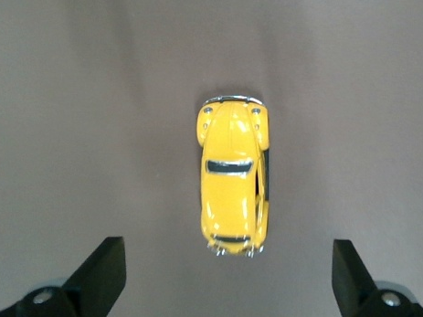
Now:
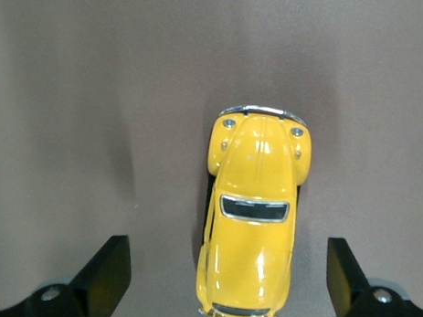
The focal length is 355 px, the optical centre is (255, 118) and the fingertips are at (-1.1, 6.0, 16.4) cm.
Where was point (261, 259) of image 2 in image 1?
[238, 202]
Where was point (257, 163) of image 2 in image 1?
[228, 136]
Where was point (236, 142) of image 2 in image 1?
[213, 122]
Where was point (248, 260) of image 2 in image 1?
[229, 203]
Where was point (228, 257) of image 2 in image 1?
[215, 201]
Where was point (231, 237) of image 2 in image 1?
[215, 188]
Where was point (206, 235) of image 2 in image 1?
[201, 188]
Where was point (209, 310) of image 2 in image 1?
[214, 243]
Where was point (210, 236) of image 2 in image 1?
[202, 188]
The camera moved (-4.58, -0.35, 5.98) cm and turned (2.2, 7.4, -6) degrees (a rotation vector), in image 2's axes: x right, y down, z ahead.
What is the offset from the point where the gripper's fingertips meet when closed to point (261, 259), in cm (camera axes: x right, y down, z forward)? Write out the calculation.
In image 1: (238, 202)
Lens distortion: small
Without the rotation = (238, 202) rotated by (-2.2, -7.4, 6) degrees = (181, 213)
Shift in x = 181 − 261 = -80 px
Pixels from centre = 181 − 255 = -74 px
Depth = (focal length × move right − pixels from centre × move ahead) ÷ shift = (355 × (-4.58) − (-74) × 5.98) ÷ (-80) = (-1625.9 − (-442.52)) ÷ (-80) = -1183.38 ÷ (-80) = 14.8 cm
Right of the camera = (x − centre x) × depth ÷ focal length = (261 − 255) × 14.8 ÷ 355 = 0.3 cm
Down from the camera = (y − centre y) × depth ÷ focal length = (259 − 118) × 14.8 ÷ 355 = 5.9 cm
Offset = (right, down, depth) − fingertips = (0.3, 5.9, 14.8) − (-1.1, 6.0, 16.4) = (1.4, -0.1, -1.6) cm
Would closing now pinch that exact spot? yes
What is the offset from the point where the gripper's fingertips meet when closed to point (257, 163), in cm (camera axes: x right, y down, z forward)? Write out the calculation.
In image 1: (228, 136)
Lens distortion: small
Without the rotation = (228, 136) rotated by (-2.2, -7.4, 6) degrees = (179, 145)
Shift in x = 179 − 257 = -78 px
Pixels from centre = 179 − 255 = -76 px
Depth = (focal length × move right − pixels from centre × move ahead) ÷ shift = (355 × (-4.58) − (-76) × 5.98) ÷ (-78) = (-1625.9 − (-454.48)) ÷ (-78) = -1171.42 ÷ (-78) = 15.0 cm
Right of the camera = (x − centre x) × depth ÷ focal length = (257 − 255) × 15.0 ÷ 355 = 0.1 cm
Down from the camera = (y − centre y) × depth ÷ focal length = (163 − 118) × 15.0 ÷ 355 = 1.9 cm
Offset = (right, down, depth) − fingertips = (0.1, 1.9, 15.0) − (-1.1, 6.0, 16.4) = (1.2, -4.1, -1.4) cm
Would closing now pinch that exact spot? no
